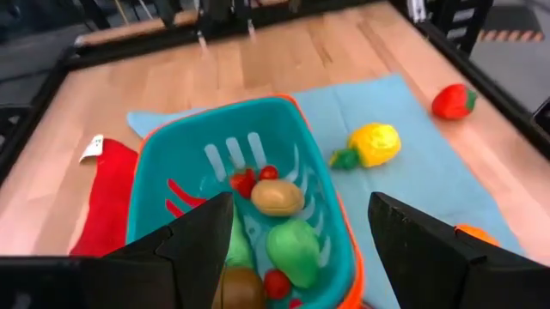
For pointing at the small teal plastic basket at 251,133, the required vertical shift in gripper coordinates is down.
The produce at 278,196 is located 0.18 m from the end effector's fingertips.
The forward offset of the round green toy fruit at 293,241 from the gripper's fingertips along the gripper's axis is 0.11 m.
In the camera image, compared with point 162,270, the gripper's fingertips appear higher.
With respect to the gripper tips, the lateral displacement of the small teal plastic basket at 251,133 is 0.04 m to the left.
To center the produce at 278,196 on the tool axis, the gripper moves 0.01 m to the left and 0.08 m down.
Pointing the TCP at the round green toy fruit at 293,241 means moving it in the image down.
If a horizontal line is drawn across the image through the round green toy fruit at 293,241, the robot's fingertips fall above it.
